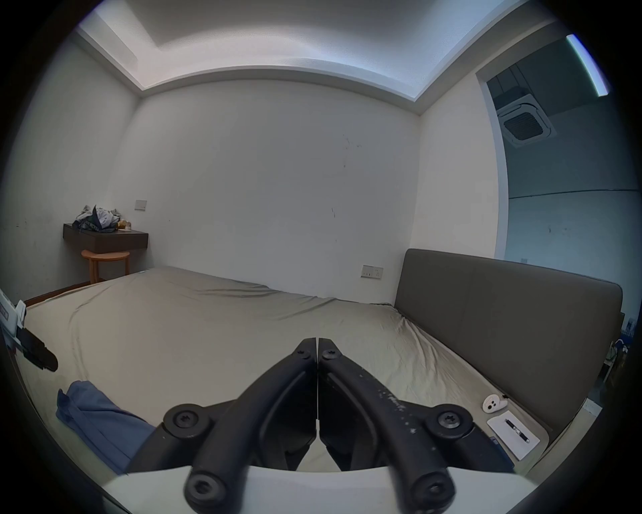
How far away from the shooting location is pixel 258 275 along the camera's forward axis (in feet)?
4.592

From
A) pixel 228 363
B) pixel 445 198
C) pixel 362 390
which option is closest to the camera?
pixel 362 390

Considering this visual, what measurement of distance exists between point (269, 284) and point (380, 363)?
1.008 metres

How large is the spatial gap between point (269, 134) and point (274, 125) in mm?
92

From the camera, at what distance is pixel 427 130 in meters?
1.289

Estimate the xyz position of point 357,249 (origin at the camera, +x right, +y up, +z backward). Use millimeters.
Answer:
(285, 64, -1460)

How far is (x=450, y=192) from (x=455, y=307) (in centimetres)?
75.2

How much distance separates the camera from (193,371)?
1.342 ft

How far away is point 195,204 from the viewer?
1.283m

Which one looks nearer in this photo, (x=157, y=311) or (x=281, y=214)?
(x=157, y=311)

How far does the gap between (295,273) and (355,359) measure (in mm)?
871

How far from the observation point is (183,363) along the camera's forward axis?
0.419 metres

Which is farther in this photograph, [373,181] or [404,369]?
[373,181]

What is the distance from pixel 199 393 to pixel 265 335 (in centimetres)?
40.8

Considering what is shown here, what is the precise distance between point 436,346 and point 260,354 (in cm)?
87.1

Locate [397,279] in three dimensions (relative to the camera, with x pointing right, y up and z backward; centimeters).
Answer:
(64.0, -18.8, -151.9)

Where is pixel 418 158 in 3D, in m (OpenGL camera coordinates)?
(0.882, 0.900, -1.436)

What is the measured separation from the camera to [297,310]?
3.591 ft

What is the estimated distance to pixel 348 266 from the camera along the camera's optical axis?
1.466 m

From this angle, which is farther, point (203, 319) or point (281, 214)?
point (281, 214)

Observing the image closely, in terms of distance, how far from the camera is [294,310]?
109.9 centimetres

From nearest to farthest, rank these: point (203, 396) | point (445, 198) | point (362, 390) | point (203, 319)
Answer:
point (362, 390), point (203, 396), point (203, 319), point (445, 198)

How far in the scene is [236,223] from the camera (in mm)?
1340
